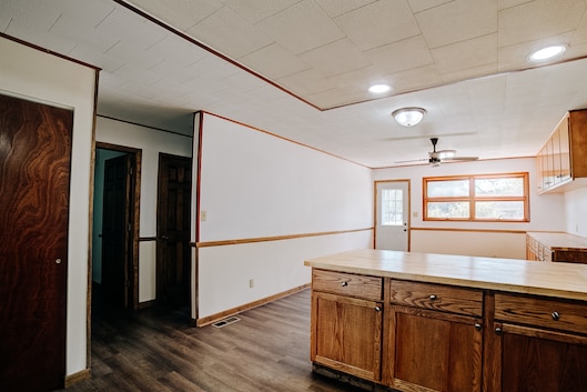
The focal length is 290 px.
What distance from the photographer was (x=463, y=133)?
4.10m

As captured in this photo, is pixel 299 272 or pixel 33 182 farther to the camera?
pixel 299 272

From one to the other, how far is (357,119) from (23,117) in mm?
3093

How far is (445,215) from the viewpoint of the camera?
258 inches

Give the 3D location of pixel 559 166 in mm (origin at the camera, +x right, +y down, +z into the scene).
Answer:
(3484, -392, 3476)

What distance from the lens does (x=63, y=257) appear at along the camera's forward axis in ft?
7.75

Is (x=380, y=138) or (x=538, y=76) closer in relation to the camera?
(x=538, y=76)

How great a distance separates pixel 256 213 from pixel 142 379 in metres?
2.26

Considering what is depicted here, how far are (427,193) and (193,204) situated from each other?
5.55m

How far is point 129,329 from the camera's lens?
341cm

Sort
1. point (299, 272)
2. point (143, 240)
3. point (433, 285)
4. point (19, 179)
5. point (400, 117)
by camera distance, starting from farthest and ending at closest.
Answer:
point (299, 272) > point (143, 240) > point (400, 117) > point (19, 179) > point (433, 285)

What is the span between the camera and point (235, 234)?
12.8 feet

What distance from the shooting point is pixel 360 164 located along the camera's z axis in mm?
7010

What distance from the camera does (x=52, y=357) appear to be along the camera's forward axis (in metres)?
2.30

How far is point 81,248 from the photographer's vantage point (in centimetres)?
244

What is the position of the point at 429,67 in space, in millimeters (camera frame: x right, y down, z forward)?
(1080, -1010, 2191)

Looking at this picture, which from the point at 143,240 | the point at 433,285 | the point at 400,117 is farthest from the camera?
the point at 143,240

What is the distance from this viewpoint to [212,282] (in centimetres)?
360

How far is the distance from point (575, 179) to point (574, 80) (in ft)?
4.24

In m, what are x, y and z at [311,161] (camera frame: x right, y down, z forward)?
(0.36, -0.63, 5.32)

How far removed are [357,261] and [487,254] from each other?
17.2 ft

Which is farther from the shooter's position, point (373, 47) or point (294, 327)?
point (294, 327)

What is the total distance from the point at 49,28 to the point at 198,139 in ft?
5.48
